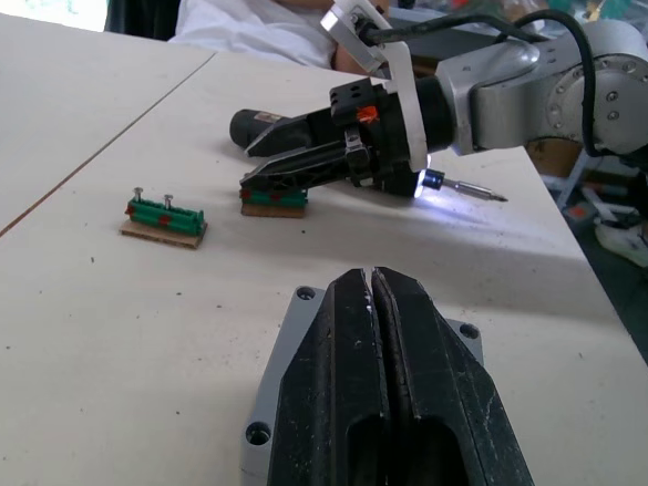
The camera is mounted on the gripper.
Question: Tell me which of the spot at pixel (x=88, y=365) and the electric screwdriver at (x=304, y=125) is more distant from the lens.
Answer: electric screwdriver at (x=304, y=125)

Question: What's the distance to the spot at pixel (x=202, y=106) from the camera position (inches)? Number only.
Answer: 17.8

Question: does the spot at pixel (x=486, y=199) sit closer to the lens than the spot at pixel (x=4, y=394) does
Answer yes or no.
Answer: No

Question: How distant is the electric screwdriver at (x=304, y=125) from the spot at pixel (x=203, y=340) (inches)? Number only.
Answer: 6.8

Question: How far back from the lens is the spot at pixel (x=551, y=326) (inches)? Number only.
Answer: 10.4

